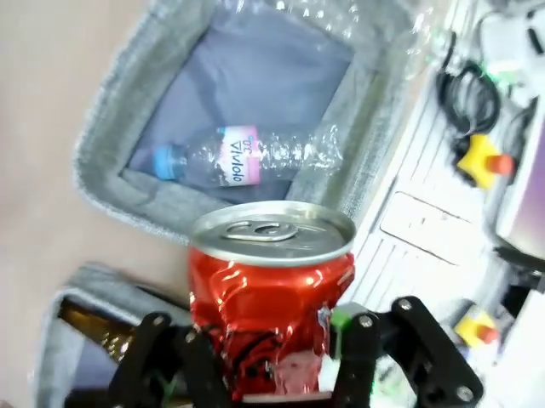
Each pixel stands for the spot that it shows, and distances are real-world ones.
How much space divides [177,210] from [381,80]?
235mm

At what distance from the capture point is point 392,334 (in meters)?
0.105

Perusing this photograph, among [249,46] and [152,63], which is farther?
[249,46]

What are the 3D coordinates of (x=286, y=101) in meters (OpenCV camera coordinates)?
(0.014, -0.111, 0.306)

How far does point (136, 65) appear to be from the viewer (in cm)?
19.2

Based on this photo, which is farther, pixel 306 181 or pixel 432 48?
pixel 306 181

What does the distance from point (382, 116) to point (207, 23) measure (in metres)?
0.193

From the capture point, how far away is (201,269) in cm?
11.6

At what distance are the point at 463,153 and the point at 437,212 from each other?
156 millimetres

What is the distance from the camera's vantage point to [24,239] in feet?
0.900

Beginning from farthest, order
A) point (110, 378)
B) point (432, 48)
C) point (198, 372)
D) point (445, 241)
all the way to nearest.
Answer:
point (445, 241), point (110, 378), point (432, 48), point (198, 372)

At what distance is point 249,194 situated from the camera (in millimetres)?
309

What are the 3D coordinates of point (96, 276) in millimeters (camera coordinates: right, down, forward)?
(-178, 69, 271)

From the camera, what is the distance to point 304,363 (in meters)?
0.109

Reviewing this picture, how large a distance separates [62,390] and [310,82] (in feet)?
1.637

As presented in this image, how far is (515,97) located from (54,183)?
824 millimetres

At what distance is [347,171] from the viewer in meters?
0.277

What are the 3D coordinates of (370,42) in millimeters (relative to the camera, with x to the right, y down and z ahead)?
(107, -183, 296)

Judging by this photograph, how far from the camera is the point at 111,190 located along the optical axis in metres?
0.226

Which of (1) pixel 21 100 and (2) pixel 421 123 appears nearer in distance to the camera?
(1) pixel 21 100

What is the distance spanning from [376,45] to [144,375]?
13.83 inches

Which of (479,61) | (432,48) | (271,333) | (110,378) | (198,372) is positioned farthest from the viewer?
(479,61)

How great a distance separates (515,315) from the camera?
1.752ft
